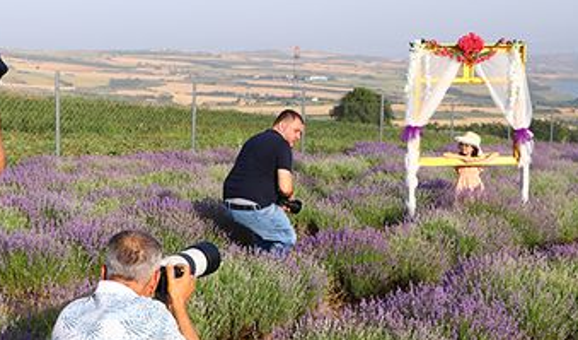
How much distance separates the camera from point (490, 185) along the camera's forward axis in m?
10.1

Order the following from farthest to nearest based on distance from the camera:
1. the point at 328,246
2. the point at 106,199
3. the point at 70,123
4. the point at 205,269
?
the point at 70,123
the point at 106,199
the point at 328,246
the point at 205,269

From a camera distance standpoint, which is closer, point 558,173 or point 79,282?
point 79,282

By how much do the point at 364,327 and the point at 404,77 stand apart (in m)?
4.72

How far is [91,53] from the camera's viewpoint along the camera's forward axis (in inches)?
2866

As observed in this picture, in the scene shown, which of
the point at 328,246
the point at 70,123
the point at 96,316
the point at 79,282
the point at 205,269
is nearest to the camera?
the point at 96,316

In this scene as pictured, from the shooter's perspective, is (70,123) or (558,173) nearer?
(558,173)

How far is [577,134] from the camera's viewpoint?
110 ft

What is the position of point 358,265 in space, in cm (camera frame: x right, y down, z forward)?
(50, 68, 594)

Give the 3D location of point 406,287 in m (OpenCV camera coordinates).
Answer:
(0.87, 0.87, 6.11)

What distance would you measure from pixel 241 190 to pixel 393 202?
278 centimetres

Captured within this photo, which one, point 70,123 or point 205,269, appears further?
point 70,123

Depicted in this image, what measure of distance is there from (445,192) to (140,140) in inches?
427

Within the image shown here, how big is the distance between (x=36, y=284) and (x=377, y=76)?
66547 millimetres

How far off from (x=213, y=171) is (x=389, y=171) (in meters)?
2.68

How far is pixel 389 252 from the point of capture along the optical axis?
6129mm

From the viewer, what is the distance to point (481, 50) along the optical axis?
8.27 meters

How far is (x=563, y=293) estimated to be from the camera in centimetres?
499

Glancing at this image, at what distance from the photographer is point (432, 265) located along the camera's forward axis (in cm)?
611

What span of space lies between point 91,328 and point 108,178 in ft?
24.6

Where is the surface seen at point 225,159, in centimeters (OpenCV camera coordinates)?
(-98, -16, 1308)

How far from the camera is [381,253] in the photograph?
609cm

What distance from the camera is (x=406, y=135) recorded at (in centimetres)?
830
